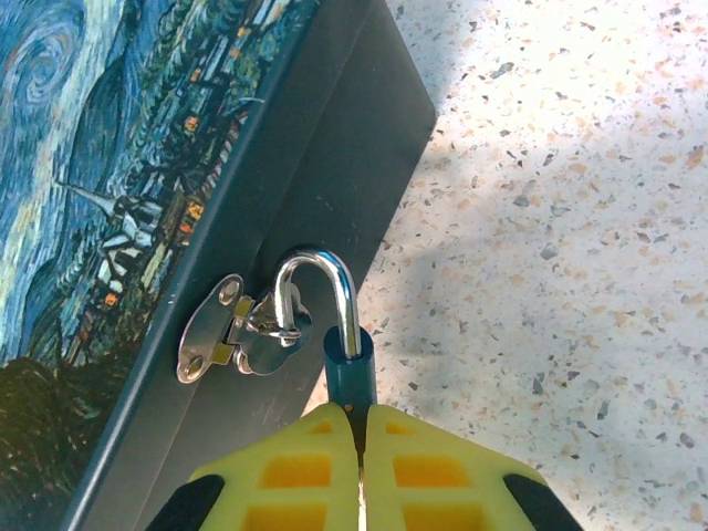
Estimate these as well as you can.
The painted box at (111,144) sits 87 millimeters from the camera.
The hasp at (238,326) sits 86 millimeters from the camera.
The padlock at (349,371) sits 85 millimeters from the camera.
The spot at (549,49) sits 132 millimeters from the camera.
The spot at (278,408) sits 118 millimeters from the camera.
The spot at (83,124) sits 92 millimeters from the camera.
